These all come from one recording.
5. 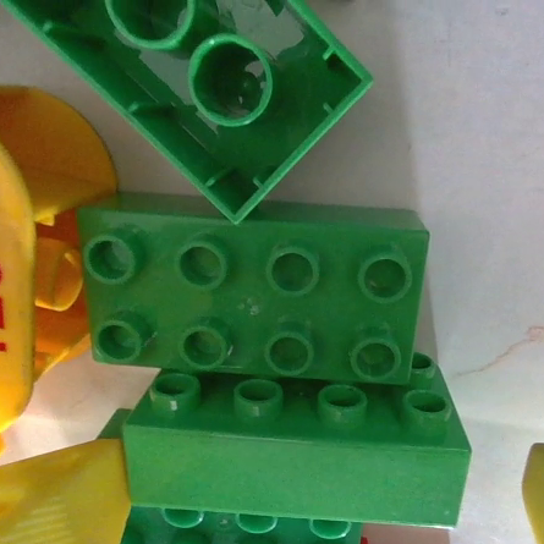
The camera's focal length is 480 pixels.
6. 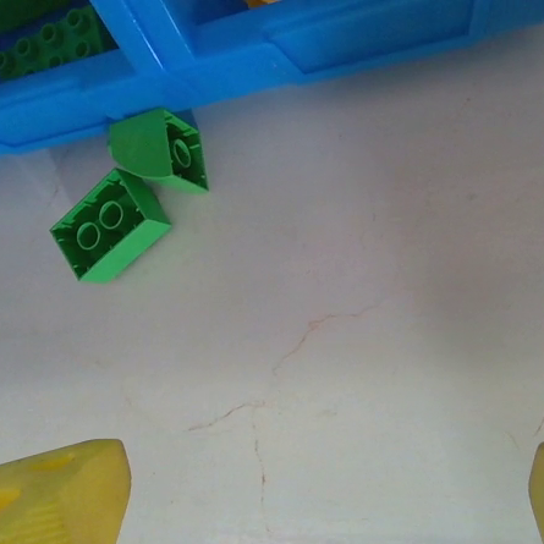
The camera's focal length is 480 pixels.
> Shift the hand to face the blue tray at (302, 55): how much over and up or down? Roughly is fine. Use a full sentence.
Aligning the claw with the blue tray at (302, 55) in the tool frame takes 1 centimetre to the left and 7 centimetres up.
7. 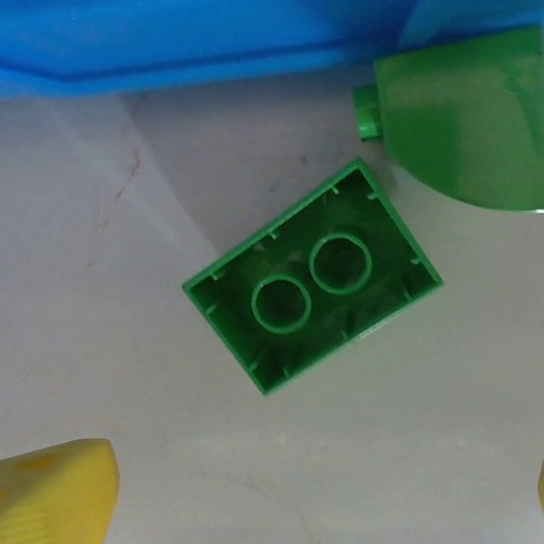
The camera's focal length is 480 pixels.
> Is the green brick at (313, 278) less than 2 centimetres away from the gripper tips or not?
nope
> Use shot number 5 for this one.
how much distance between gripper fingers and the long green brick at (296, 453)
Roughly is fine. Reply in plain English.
Straight-line range from the fingertips to the long green brick at (296, 453): 1 centimetre.
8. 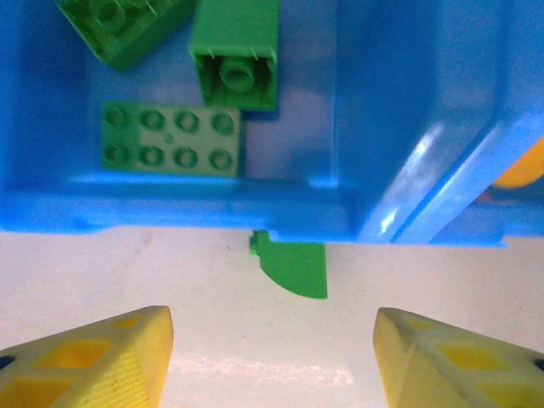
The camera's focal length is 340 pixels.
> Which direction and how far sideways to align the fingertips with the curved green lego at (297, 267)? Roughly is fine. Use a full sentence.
Taken left-right from the claw, the curved green lego at (297, 267) is located 1 centimetre to the right.
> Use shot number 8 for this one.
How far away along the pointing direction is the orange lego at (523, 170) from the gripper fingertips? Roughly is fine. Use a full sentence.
In the gripper's forward direction, the gap from the tips to the orange lego at (523, 170) measures 5 centimetres.
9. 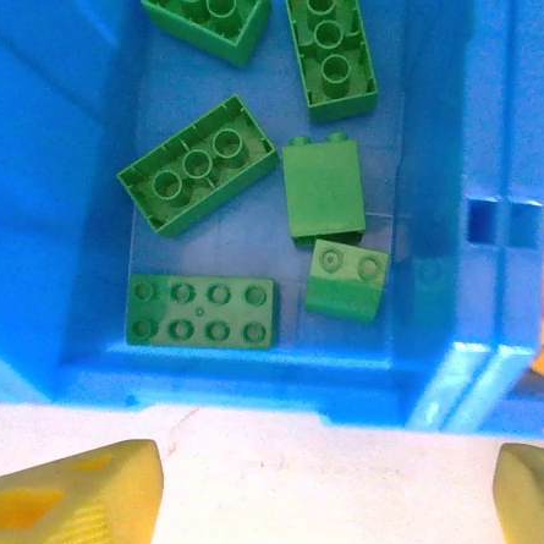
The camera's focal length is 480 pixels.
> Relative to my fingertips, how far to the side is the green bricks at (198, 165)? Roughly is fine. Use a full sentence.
To be in line with the green bricks at (198, 165), the fingertips should slide 6 centimetres to the left.
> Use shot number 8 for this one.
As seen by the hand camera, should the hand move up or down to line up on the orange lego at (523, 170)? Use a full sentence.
To face the orange lego at (523, 170) head-on, the arm should shift in its camera frame up.
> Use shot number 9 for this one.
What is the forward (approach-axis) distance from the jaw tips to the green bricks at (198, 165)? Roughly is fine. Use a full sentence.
Projected onto the approach axis, the distance from the fingertips to the green bricks at (198, 165) comes to 16 centimetres.
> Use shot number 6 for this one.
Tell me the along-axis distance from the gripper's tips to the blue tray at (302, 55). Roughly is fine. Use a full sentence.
For the fingertips to be even with the blue tray at (302, 55), the arm must advance 13 centimetres.
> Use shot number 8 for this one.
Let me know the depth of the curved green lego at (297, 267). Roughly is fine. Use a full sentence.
Seen from the camera, the curved green lego at (297, 267) lies at a depth of 14 centimetres.
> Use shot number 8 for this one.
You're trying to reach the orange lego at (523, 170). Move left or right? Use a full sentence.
Relative to the end effector, the orange lego at (523, 170) falls on the right.
